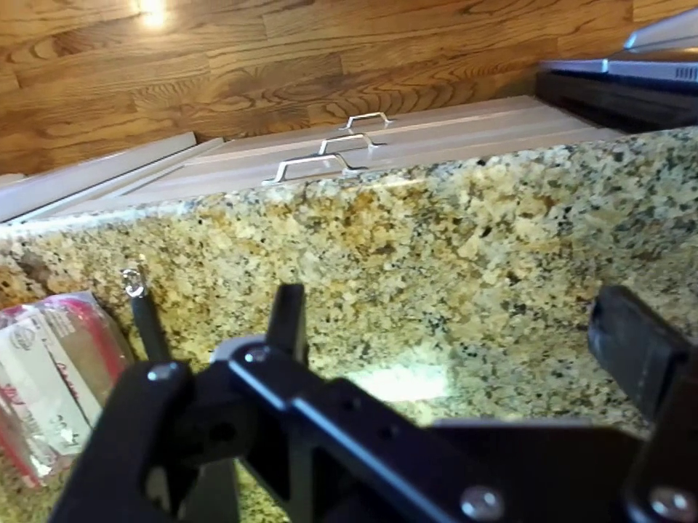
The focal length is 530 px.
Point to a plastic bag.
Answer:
(33, 378)

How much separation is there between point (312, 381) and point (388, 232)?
42.7cm

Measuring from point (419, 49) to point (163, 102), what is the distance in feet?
2.363

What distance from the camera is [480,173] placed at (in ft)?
1.619

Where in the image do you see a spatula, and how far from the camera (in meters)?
(149,327), 0.587 meters

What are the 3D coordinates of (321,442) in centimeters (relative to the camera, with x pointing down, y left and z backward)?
(3.0, 0.5, -8.9)

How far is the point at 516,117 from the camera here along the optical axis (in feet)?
2.919

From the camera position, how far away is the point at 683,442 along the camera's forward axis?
8.3 cm

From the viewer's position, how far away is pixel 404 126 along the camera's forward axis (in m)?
1.010

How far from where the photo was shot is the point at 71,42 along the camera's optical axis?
1.481 meters

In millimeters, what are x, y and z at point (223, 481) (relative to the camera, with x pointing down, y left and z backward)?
(266, 152, -647)

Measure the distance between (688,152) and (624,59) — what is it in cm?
30.9

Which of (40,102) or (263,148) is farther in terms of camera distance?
(40,102)

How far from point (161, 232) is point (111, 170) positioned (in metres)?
0.656

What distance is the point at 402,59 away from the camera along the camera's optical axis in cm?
136.0

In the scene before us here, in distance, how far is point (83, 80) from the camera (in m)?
1.515

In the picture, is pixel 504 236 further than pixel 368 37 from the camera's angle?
No

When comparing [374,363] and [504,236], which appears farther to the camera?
[374,363]

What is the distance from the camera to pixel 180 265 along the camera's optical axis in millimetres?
570
